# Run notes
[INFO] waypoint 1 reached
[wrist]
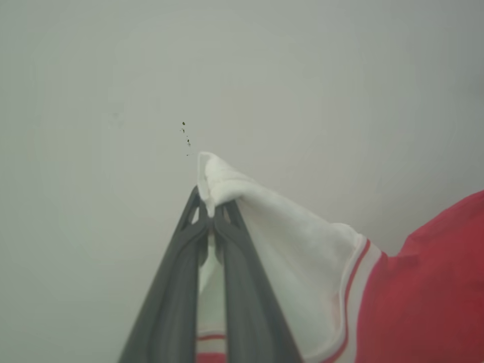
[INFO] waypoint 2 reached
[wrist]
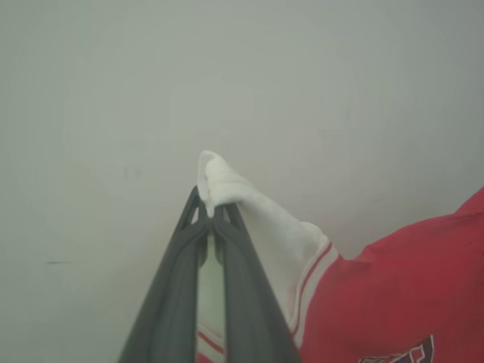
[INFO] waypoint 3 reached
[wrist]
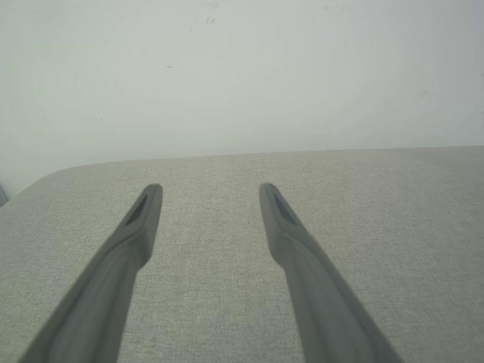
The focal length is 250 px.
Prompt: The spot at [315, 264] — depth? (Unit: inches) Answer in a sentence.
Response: I'd estimate 2.8 inches.

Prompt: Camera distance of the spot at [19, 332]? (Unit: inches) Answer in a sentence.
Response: It's 7.6 inches away.

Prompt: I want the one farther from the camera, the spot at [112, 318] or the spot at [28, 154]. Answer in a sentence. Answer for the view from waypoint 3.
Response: It would be the spot at [28, 154].

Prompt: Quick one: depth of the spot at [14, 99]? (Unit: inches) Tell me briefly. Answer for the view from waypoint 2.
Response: Roughly 9.0 inches from the viewpoint.

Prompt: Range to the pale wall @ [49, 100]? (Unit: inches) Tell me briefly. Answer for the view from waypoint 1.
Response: Approximately 12.0 inches.

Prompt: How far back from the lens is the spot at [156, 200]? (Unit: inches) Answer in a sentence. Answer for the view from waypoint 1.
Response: The spot at [156, 200] sits about 13.6 inches away.

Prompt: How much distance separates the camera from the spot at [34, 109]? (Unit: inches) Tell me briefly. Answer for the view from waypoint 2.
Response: Close to 9.3 inches.

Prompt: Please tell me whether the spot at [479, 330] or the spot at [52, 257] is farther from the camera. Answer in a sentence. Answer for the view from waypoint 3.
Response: It would be the spot at [52, 257].

